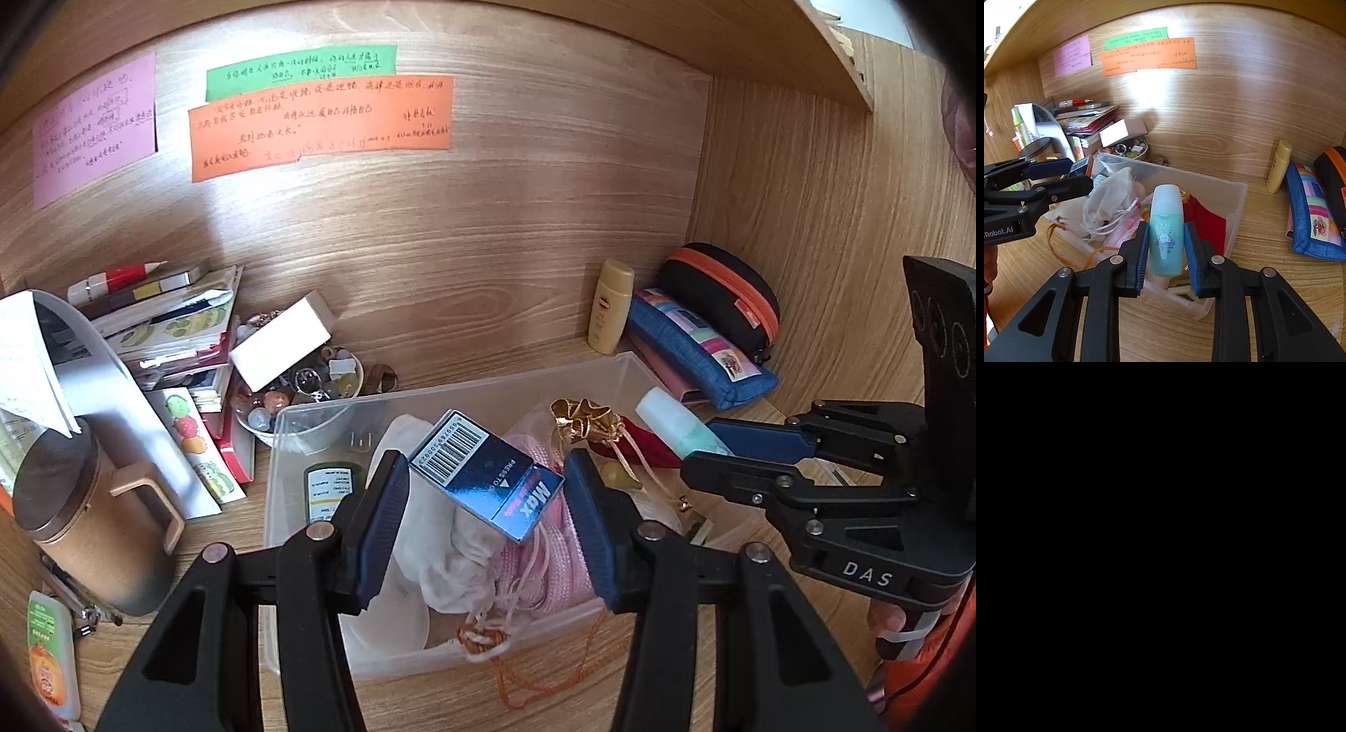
Question: From the camera's point of view, is the yellow bottle @ <1279, 167> more than 600mm away?
Answer: no

Question: From the camera's point of view, is pixel <1133, 203> more than 100mm away?
Answer: yes

Question: From the camera's point of view, is pixel <1108, 92> more than 200mm away?
Answer: yes

Question: From the camera's point of view, is pixel <1057, 236> more than 110mm away?
Answer: yes

Question: From the camera's point of view, is pixel <1170, 147> more than 500mm away?
Answer: no

Question: From the camera's point of view, is pixel <1224, 201> more than 500mm away?
Answer: no

Question: Compare the depth of pixel <1028, 123> and pixel <1172, 190>. Which is farther?
Answer: Pixel <1028, 123>, I'd say.

Question: Can you measure pixel <1224, 201> to the yellow bottle @ <1279, 167>?
Answer: I'd say 130mm.

